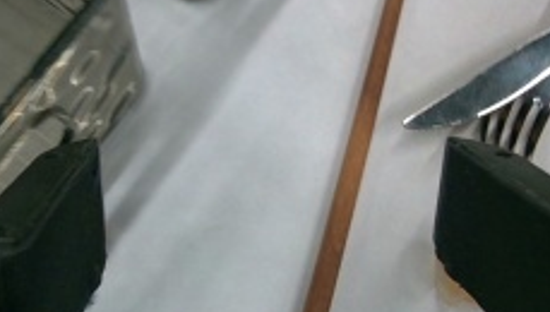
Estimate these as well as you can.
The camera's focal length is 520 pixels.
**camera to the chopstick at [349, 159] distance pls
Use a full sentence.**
The z-distance from the camera to the chopstick at [349, 159] is 0.184 meters.

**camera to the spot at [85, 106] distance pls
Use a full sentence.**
The z-distance from the camera to the spot at [85, 106] is 0.134 meters.

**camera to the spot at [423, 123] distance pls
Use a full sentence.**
The z-distance from the camera to the spot at [423, 123] is 0.181 meters.

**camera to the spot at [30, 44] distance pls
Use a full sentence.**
The z-distance from the camera to the spot at [30, 44] is 0.175 meters.

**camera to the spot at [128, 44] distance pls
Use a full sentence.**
The z-distance from the camera to the spot at [128, 44] is 0.136 meters.

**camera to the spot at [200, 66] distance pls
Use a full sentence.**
The z-distance from the camera to the spot at [200, 66] is 0.184 meters.

